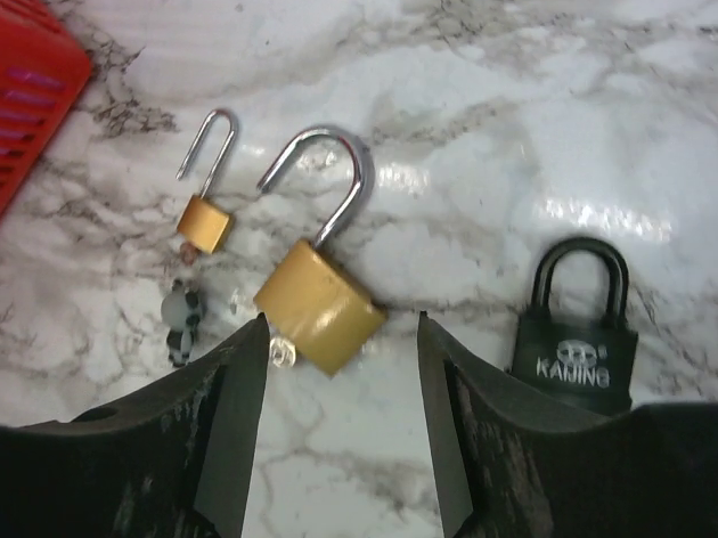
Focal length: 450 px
**does the large brass padlock located at x=321, y=304 sit further than 5 in away from the lens
a) Yes b) No**
a)

**How far is the black padlock located at x=574, y=348 from where the picture was taken?
a) 8.1 in b) 12.4 in**
a)

**Is the small brass padlock located at x=205, y=222 less than 6.8 in from the camera?
a) Yes b) No**
b)

**Looking at this photo, is the spot at pixel x=80, y=359 or the spot at pixel x=174, y=67 farther from where the picture was taken?
a) the spot at pixel x=80, y=359 b) the spot at pixel x=174, y=67**
a)

**the panda charm located at x=180, y=319 further than 20 in from cam
a) No b) Yes**
a)

**Nearer to camera: the spot at pixel x=349, y=22, or the spot at pixel x=266, y=337?
a) the spot at pixel x=349, y=22 b) the spot at pixel x=266, y=337**
b)

**How much further from the lens than the spot at pixel x=417, y=390 is the spot at pixel x=71, y=137?
a) 0.8 in b) 2.1 in c) 1.3 in**
b)

